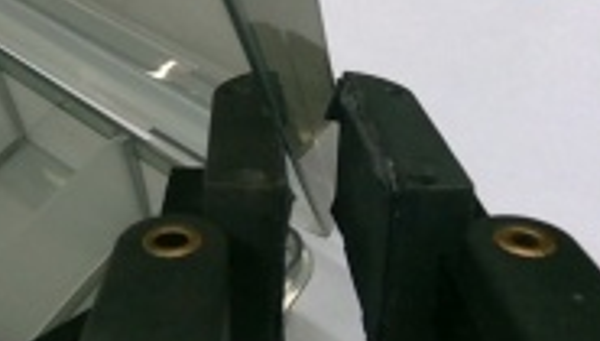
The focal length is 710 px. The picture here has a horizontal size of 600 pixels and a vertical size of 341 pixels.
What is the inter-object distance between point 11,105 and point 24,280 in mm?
61

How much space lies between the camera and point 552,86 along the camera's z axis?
0.227 m

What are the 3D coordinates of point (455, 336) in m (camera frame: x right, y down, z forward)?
(0.016, 0.017, 0.078)

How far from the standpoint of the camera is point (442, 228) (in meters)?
0.076

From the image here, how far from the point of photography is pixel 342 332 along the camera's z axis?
7.12 inches

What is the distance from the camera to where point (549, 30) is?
0.240 m

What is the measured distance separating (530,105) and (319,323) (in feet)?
0.318

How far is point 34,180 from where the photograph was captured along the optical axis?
0.651 ft

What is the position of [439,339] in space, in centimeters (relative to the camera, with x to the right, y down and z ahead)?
(1.5, 1.8, 8.1)

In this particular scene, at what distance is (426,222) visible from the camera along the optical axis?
2.97 inches

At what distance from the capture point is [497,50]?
23.5 cm

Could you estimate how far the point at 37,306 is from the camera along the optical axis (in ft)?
0.522

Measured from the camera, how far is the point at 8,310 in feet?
0.490

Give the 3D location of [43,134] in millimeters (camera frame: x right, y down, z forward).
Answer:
(-74, -10, 198)
